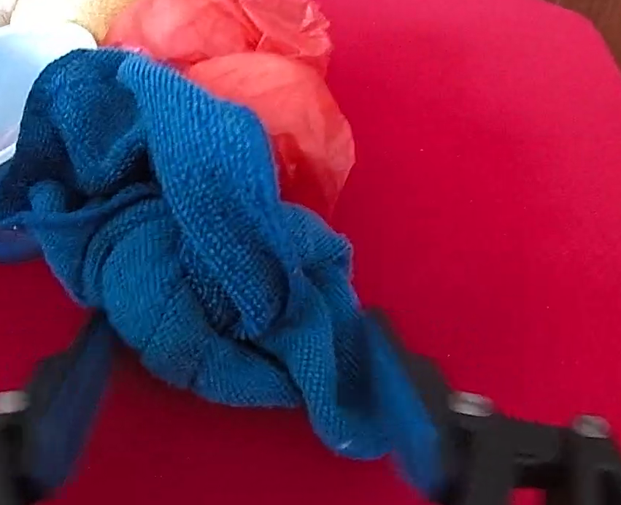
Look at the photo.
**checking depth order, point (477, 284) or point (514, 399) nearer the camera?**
Point (514, 399)

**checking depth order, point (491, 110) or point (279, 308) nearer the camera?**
Point (279, 308)

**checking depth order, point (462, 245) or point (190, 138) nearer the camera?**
Point (190, 138)

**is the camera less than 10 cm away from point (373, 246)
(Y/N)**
N

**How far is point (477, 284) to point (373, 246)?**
3.9 cm

